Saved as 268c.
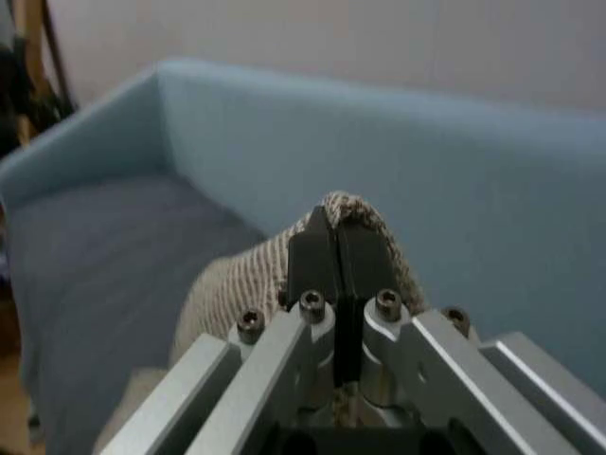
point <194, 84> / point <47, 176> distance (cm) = 60
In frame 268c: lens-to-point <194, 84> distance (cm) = 105
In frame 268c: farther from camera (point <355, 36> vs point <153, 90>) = point <153, 90>
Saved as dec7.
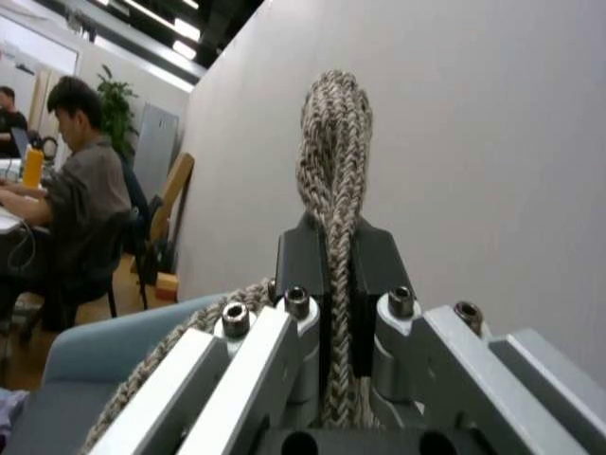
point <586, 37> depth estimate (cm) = 48
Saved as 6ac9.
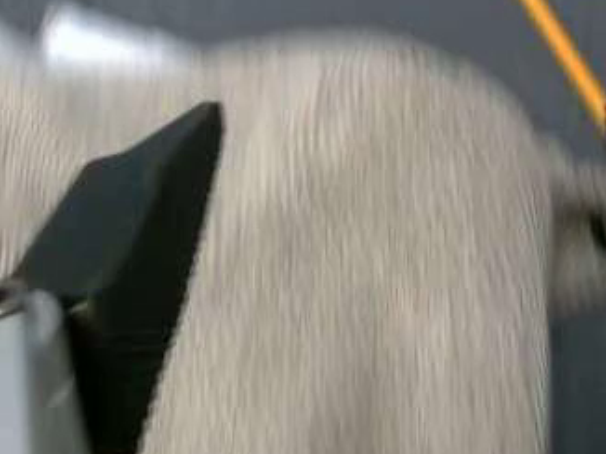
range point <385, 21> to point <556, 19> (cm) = 12
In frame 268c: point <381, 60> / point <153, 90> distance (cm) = 100
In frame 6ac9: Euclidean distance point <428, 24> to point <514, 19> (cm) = 6
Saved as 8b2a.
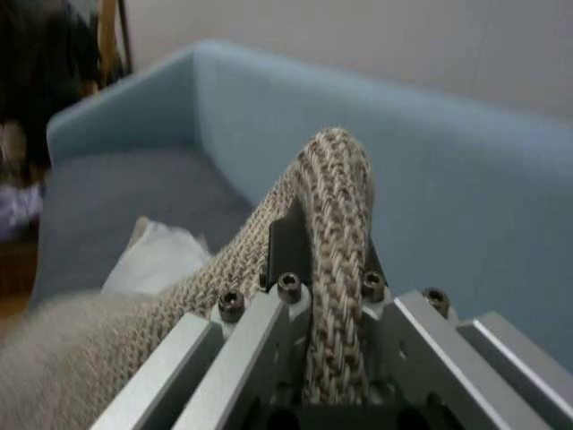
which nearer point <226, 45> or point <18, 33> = point <226, 45>
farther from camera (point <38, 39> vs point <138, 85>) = point <38, 39>
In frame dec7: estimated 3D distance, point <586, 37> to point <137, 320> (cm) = 134
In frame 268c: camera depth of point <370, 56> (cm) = 72
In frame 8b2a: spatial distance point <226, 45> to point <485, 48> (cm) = 85
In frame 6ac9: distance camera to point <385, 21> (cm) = 43
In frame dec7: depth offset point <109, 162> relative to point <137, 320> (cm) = 43
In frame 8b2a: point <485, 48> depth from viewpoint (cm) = 47
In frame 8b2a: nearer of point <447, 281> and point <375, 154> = point <447, 281>
